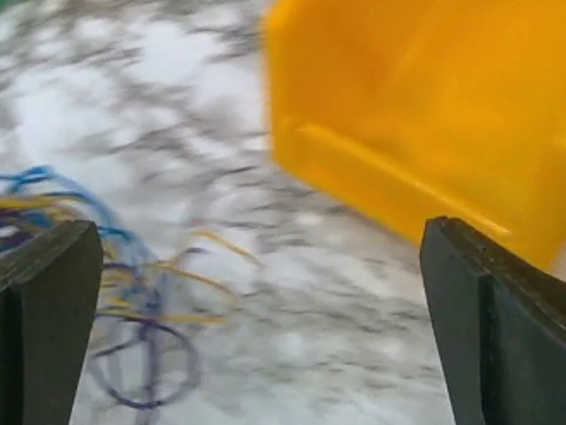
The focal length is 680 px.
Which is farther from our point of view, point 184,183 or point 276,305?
point 184,183

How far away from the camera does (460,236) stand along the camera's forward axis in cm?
12.8

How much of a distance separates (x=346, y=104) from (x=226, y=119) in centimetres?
8.5

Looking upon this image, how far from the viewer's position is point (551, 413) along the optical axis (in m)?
0.083

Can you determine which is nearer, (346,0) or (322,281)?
(346,0)

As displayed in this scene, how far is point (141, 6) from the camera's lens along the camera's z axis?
0.403 m

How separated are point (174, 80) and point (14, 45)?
5.90 inches

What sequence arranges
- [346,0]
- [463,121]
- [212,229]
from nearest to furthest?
[346,0] < [463,121] < [212,229]

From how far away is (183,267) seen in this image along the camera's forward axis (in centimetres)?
31.3

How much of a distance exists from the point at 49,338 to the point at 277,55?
146mm

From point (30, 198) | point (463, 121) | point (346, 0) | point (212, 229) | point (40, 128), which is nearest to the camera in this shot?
point (346, 0)

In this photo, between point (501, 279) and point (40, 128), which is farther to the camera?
point (40, 128)

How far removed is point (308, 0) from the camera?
0.233m

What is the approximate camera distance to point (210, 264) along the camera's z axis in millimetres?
307

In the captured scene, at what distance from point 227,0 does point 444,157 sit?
16.8 centimetres

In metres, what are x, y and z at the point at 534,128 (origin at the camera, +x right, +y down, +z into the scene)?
(0.098, -0.033, 0.260)

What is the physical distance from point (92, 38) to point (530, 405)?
37.8 cm

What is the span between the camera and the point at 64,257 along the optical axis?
126 millimetres

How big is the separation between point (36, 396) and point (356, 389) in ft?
0.532

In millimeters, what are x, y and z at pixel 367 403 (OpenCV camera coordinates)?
(31, 69, 254)

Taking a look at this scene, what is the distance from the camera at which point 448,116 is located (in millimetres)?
278

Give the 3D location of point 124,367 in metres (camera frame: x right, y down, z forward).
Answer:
(-0.070, 0.068, 0.306)

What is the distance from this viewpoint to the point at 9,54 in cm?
44.2
